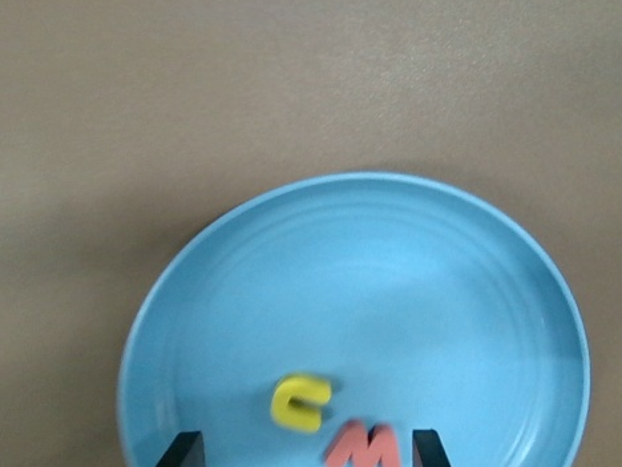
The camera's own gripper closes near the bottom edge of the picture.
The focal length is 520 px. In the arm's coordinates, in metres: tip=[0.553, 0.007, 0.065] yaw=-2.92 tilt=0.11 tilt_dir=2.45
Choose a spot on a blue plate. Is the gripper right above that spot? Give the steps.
Blue plate: at (473, 288)
Spot straight below the gripper: (306, 366)
Offset right in the picture ≈ 0.074 m
Offset up in the picture ≈ 0.034 m
Picture right, in the arm's axes = (cos(yaw), sin(yaw)) = (cos(-2.92), sin(-2.92)) = (-0.976, -0.220)
Picture up, in the arm's axes = (-sin(yaw), cos(yaw)) = (0.220, -0.976)
Move = offset right · picture right + offset up · picture up = 0.074 · (-0.976, -0.220) + 0.034 · (0.220, -0.976) = (-0.065, -0.049) m
Target = tip + move = (0.553, 0.007) + (-0.065, -0.049) = (0.488, -0.042) m
Length of the move = √((-0.065)² + (-0.049)²) = 0.081 m
Lined up (within 0.02 m)? 0.081 ≥ 0.02, so no
